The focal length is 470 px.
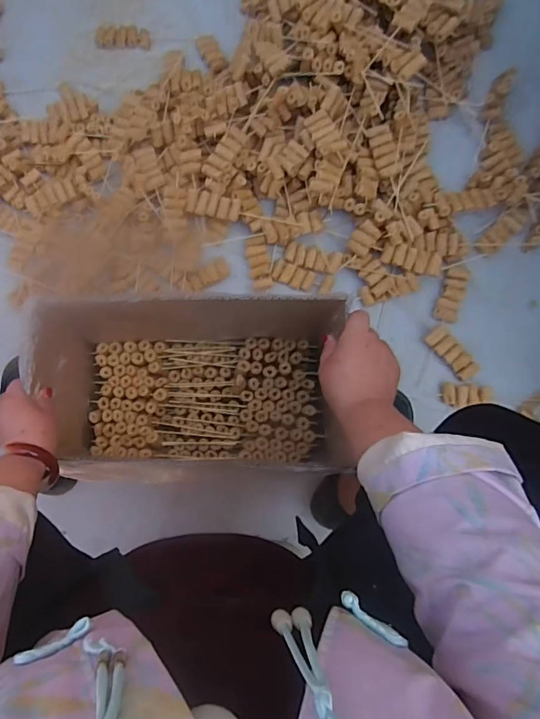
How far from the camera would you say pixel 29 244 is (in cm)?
79.4

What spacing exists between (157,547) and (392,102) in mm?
830

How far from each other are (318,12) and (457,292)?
533 millimetres

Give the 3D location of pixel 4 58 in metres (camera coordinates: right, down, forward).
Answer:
(-0.538, -0.602, 0.893)

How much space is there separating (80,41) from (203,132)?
0.35 meters

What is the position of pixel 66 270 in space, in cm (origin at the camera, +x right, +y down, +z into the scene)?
(-37.4, -16.0, 80.6)

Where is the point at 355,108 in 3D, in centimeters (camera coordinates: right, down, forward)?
(13.7, -43.3, 86.5)

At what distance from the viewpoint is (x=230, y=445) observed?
27.27 inches

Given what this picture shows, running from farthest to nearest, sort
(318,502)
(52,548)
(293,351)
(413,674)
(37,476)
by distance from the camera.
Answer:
1. (318,502)
2. (293,351)
3. (52,548)
4. (37,476)
5. (413,674)

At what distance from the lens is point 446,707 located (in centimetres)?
22.8

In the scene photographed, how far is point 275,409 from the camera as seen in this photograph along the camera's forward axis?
694 mm

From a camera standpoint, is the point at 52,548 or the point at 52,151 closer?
the point at 52,548

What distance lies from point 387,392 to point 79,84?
878mm

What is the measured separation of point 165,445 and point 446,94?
0.80 meters

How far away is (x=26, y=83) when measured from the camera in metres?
0.90

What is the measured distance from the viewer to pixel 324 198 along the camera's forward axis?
2.636 feet

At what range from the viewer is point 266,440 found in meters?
0.68

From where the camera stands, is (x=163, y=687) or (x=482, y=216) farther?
(x=482, y=216)

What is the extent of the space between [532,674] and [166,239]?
744mm

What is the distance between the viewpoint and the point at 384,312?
2.853ft

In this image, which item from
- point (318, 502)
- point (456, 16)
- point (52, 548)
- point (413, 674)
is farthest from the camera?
point (456, 16)

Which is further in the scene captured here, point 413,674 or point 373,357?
point 373,357

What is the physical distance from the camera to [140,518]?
762 mm
